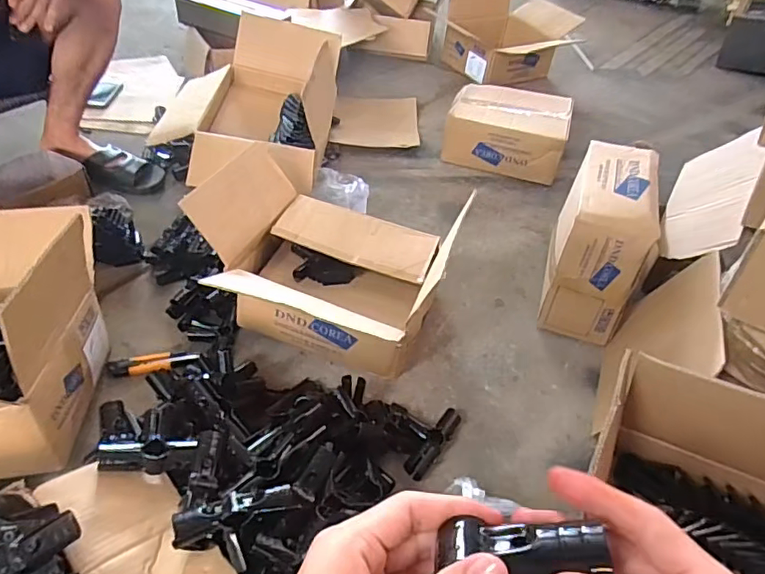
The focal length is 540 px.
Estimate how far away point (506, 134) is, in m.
1.520
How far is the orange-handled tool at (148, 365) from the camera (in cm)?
95.3
